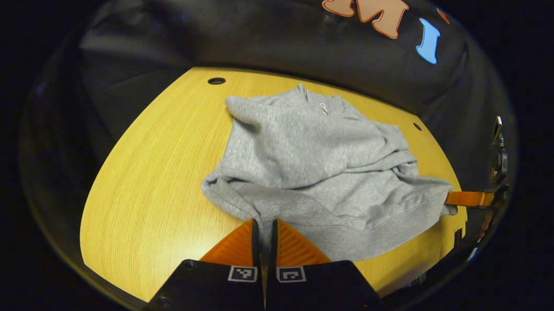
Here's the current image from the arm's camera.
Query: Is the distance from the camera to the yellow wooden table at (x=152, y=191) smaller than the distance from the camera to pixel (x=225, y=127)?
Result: yes
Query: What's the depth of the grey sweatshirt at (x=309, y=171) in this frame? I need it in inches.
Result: 9.1in
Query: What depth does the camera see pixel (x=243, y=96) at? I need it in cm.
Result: 40.1cm
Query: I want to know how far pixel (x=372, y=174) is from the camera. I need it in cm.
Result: 27.8cm
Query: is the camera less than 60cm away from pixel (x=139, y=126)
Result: yes
